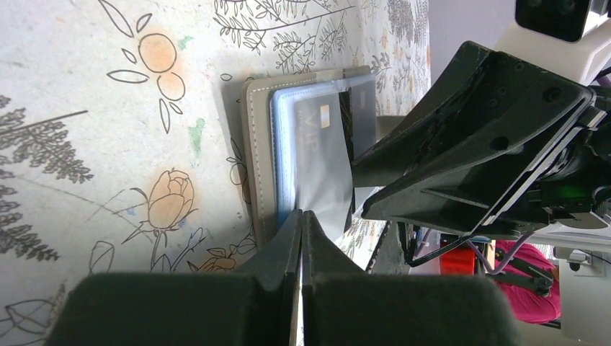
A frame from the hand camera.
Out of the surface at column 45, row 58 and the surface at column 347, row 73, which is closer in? The surface at column 45, row 58
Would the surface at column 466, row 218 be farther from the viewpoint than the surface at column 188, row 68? Yes
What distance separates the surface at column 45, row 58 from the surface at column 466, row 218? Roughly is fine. About 21 cm
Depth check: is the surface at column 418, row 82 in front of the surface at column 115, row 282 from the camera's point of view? No
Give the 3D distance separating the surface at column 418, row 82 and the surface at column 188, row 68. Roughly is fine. About 44 cm
